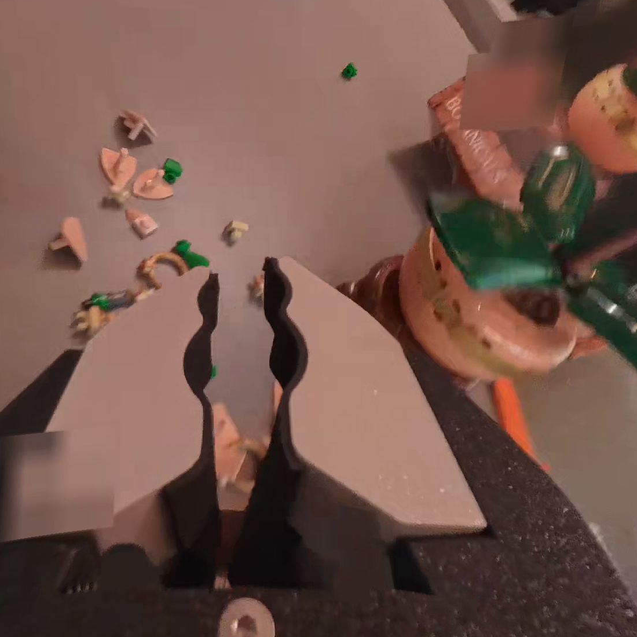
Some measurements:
How far does the camera sit from the spot at pixel x=610, y=125? Answer in mm.
290 millimetres

How far does the camera sit from the spot at pixel x=526, y=434? Answer in mm.
285 millimetres

How far does the camera sit from the spot at pixel x=615, y=17? Answer in mm.
293 millimetres

